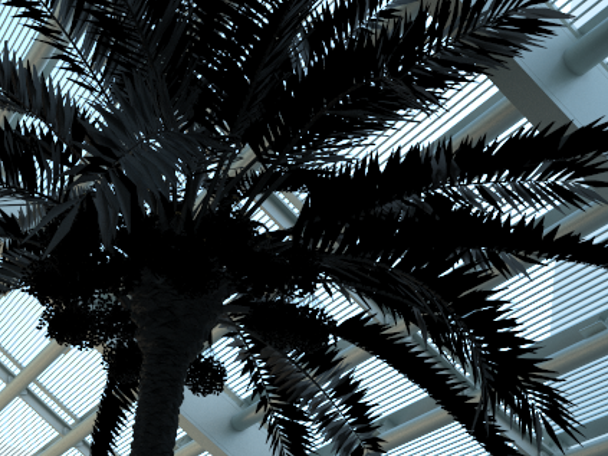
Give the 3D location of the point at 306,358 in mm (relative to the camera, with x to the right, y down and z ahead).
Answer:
(26, 831, 8146)

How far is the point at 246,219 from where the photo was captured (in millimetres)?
7013

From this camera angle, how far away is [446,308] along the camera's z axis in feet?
21.0

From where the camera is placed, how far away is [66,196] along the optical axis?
6500mm

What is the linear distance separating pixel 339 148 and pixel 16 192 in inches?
69.1

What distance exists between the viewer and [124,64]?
6.39m

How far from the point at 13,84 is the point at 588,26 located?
12.7 feet

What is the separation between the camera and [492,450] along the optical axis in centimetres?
758

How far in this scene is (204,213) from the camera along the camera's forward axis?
703cm

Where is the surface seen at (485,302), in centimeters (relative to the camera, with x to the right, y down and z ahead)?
(85, 36, 611)

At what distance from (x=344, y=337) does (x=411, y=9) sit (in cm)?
240

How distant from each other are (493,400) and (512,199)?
2088 millimetres

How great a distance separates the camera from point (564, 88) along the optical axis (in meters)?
8.40

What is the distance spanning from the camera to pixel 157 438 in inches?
259

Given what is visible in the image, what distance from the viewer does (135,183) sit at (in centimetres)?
518

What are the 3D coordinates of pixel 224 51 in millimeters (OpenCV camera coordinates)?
(-394, -837, 6426)

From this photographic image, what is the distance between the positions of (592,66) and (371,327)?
232 centimetres

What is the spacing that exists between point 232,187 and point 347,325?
125 centimetres
